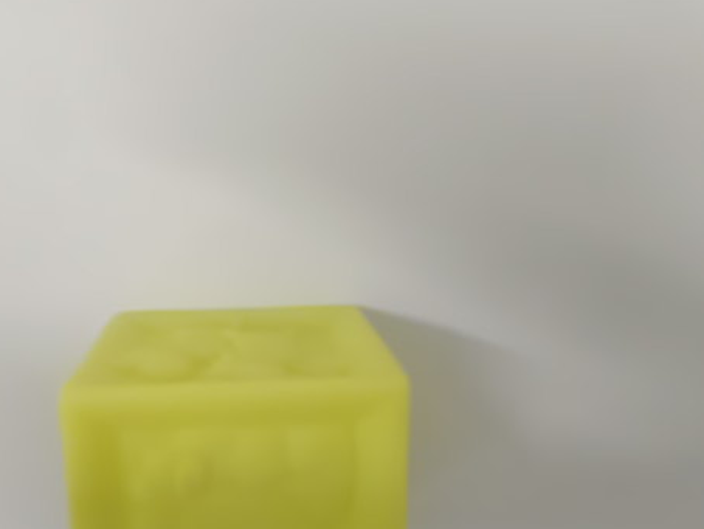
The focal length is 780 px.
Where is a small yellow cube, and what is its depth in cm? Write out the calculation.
Position in the image: (238, 439)
Opposite edges: (70, 495), (405, 495)
Size in the image = 405 − 70 = 335 px
True size ≈ 5.4 cm
Depth = focal length × true size ÷ size in the image = 780 × 5.4 ÷ 335 = 12.6 cm
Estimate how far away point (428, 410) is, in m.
0.173
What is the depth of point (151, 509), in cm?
12.7
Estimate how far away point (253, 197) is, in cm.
16.2
